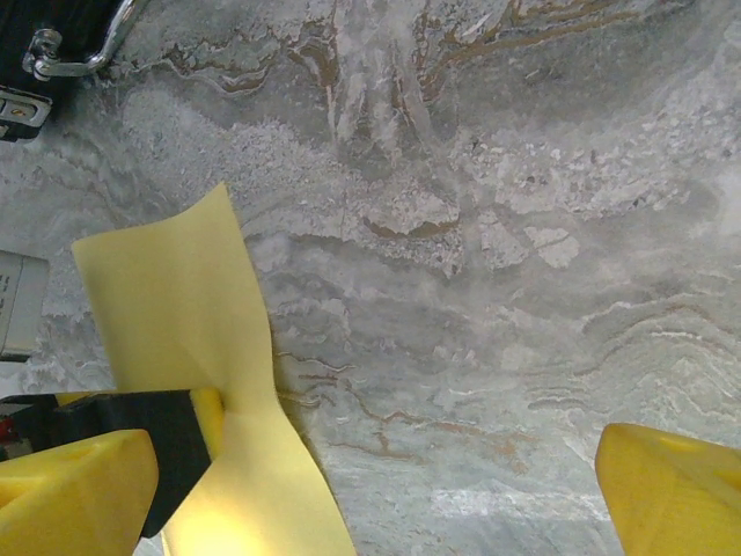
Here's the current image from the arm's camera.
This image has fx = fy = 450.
How should I move, left or right, to get my gripper in line with the black case @ (81, 20)?
=> Left
need the TCP aimed at the black case @ (81, 20), camera frame up or down?
=> Up
How far is the tall yellow strip beyond where the jaws currently end, along the gripper axis?
=> 6.5 inches
Lateral offset direction of the tall yellow strip relative to the TCP: left or right?
=> Left
find the forward offset of the black case @ (81, 20) from the fingertips along the approach axis
=> 8.5 inches
